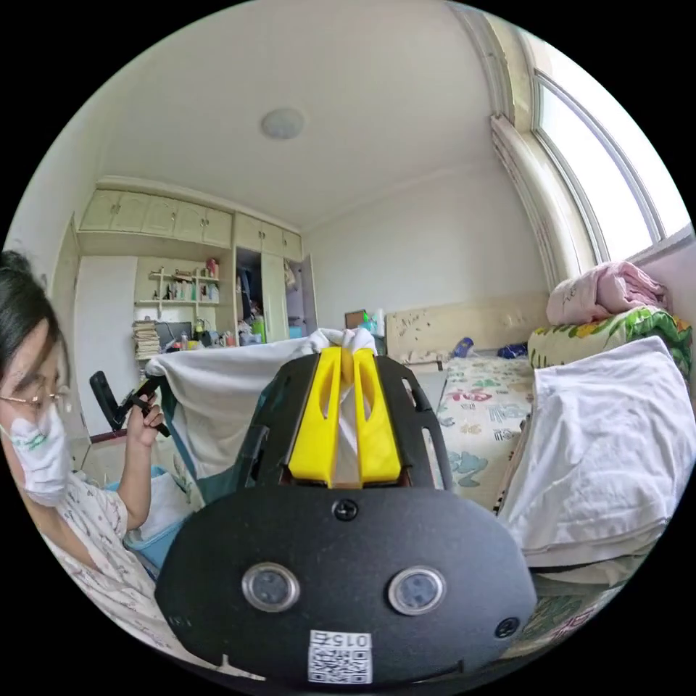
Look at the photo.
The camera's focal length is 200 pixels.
From the camera, how far is point column 382, row 267? No need to be exact. Use a full sentence. The depth of point column 382, row 267 is 3.4 m.
please estimate depth for point column 466, row 188
No need to be exact. Use a full sentence. Point column 466, row 188 appears at a camera distance of 2.4 m.
Point column 381, row 270 — depth? No need to be exact. Use a full sentence. From the viewpoint of this photo, point column 381, row 270 is 3.4 m away.
For point column 518, row 338 and point column 435, row 209, whose distance to the camera is larger? Use a full sentence. As for point column 518, row 338 and point column 435, row 209, the farther away is point column 435, row 209.
